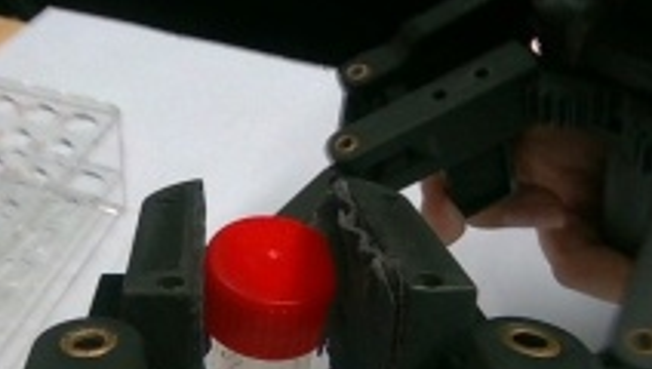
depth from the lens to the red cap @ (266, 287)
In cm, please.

8.6cm

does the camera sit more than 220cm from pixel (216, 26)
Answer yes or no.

no

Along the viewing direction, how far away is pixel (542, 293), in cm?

37.4cm

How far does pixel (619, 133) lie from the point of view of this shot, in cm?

16.7cm

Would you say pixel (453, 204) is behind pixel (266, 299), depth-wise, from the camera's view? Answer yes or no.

yes

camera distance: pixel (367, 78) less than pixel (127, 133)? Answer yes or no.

yes

